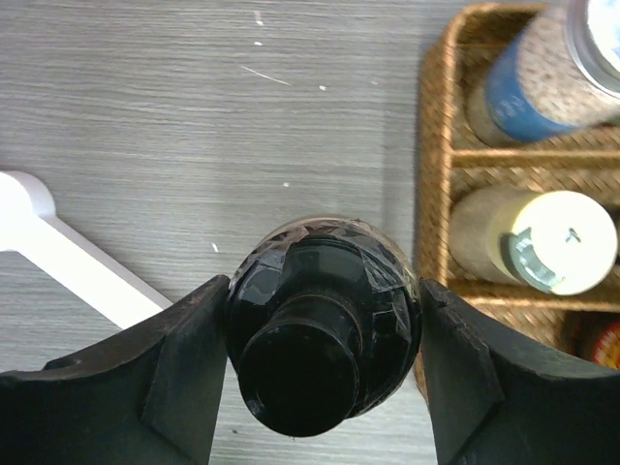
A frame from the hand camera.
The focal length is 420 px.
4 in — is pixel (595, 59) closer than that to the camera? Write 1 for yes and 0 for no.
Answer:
0
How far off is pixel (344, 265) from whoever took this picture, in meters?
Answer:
0.118 m
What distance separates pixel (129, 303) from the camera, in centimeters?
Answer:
30.0 cm
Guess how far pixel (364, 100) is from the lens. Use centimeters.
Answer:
29.5 cm
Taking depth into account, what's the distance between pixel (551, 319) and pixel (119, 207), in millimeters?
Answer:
325 mm
